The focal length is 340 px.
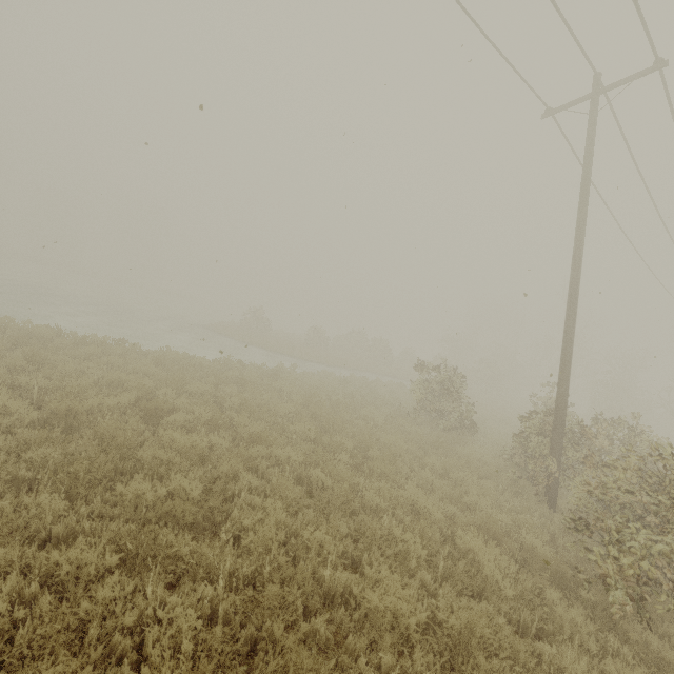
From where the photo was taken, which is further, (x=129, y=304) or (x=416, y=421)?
(x=129, y=304)

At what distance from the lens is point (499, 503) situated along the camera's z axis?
8.02 m

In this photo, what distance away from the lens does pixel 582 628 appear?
14.3 ft

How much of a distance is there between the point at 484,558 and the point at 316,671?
10.9ft

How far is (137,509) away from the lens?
4566 mm

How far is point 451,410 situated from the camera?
1306cm

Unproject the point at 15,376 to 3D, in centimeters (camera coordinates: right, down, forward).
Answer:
(-717, 88, 751)

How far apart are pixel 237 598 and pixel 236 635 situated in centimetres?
30

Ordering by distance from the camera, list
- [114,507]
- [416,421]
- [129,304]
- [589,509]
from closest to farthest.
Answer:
[114,507] < [589,509] < [416,421] < [129,304]

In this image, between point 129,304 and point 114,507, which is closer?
point 114,507

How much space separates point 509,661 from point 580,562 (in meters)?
3.85

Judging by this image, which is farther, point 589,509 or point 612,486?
point 589,509

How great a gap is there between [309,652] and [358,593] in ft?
2.61

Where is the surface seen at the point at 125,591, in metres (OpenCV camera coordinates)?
(-2.05, 2.47, 3.27)

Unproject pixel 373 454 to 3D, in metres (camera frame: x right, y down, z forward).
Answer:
(0.93, 3.02, 8.66)

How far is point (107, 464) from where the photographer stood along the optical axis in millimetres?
4879

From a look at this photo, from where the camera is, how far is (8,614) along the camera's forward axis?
285cm

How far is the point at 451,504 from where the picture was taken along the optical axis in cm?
740

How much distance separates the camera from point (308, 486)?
6.82 m

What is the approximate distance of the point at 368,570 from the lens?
4.25 meters

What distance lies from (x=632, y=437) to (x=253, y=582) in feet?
37.4

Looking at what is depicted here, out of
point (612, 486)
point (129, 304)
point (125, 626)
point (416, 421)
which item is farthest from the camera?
point (129, 304)

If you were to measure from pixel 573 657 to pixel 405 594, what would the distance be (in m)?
1.95
